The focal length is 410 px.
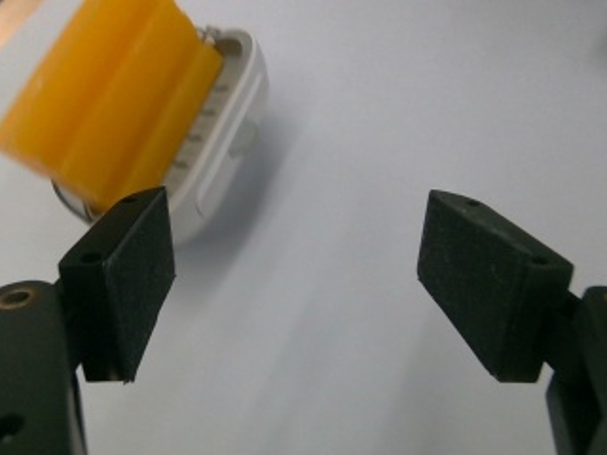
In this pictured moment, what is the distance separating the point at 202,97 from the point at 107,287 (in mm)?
156

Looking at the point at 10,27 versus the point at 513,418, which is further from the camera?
the point at 10,27

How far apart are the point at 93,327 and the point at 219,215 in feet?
0.56

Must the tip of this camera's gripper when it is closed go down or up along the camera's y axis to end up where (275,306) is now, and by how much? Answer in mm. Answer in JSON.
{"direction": "down", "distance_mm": 47}

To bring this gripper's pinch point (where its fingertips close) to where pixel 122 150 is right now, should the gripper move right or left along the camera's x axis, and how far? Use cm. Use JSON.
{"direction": "left", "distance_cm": 7.8}

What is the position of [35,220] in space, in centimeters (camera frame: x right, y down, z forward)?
(-16.7, -0.4, 24.2)

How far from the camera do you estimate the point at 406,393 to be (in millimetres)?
207

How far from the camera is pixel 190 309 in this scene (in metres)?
0.22

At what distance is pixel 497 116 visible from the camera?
0.841 feet

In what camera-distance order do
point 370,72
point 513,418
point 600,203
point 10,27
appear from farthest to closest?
point 10,27
point 370,72
point 600,203
point 513,418

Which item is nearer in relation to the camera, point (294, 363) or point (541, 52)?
point (294, 363)

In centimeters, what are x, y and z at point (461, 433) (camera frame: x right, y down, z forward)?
(7.5, 9.8, 20.1)

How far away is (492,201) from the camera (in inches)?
9.40

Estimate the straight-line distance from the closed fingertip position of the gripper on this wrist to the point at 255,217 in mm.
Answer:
135

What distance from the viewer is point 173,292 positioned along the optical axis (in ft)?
0.74

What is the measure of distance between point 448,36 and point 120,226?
0.27 meters

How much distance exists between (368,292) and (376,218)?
0.139 ft

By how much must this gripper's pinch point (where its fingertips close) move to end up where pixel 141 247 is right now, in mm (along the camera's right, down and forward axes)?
(-31, 9, -20)

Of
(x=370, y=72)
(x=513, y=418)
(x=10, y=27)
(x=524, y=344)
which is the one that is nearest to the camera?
(x=524, y=344)

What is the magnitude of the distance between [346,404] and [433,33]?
23.7 cm

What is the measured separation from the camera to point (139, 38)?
17.7cm

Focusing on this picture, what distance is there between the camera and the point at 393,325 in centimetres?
21.9

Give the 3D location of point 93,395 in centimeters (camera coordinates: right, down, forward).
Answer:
(-11.1, 8.9, 20.8)

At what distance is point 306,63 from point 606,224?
19.7cm

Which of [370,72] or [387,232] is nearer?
[387,232]

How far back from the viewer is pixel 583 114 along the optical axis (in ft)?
0.84

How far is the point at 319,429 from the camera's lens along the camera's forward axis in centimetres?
20.2
